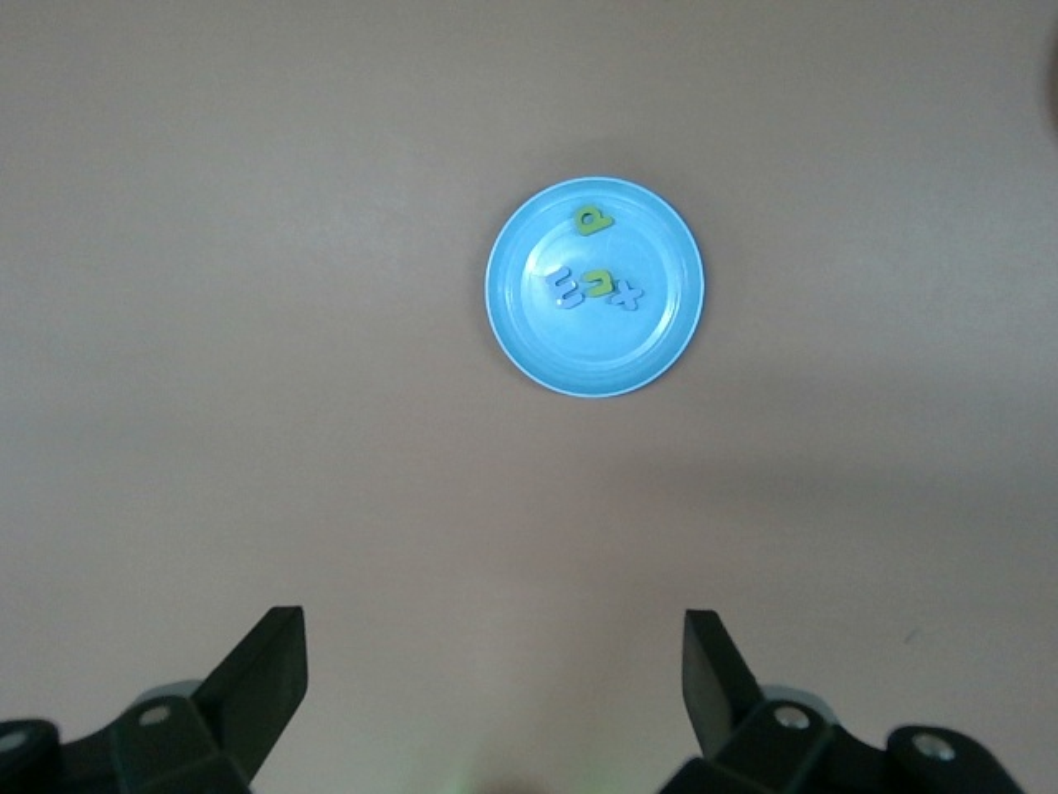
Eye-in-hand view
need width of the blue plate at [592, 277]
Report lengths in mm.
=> 199
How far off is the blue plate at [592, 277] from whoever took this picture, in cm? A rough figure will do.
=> 60
